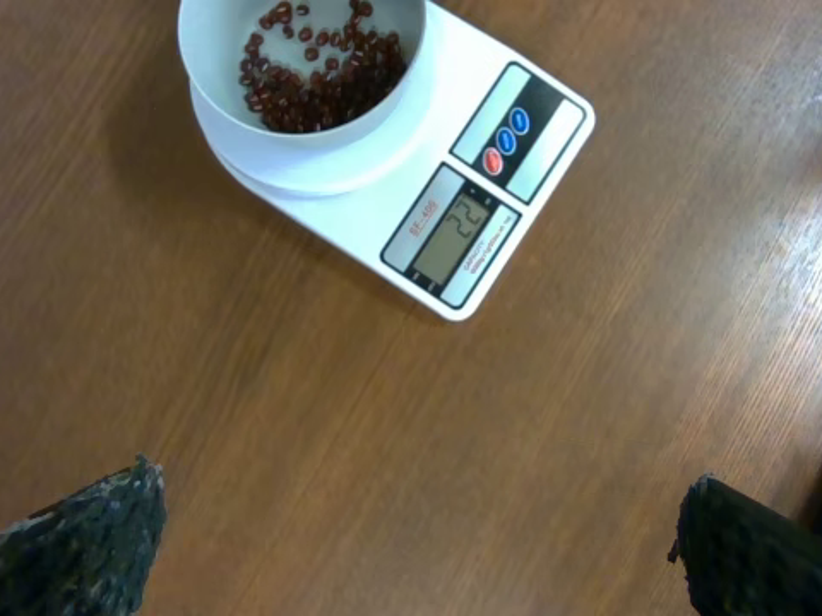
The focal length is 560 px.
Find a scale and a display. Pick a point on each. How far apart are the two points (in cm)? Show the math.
Scale: at (427, 211), depth ≈ 31.9 cm
Display: at (466, 216), depth ≈ 32.0 cm
Offset across the image ≈ 2.3 cm
Depth offset = 32.0 − 31.9 = 0.1 cm
Distance = √(offset across the image² + depth offset²) = √(2.3² + 0.1²) = 2.3 cm
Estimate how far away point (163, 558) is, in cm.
32.3
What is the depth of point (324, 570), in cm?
31.9
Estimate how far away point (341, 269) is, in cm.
33.8
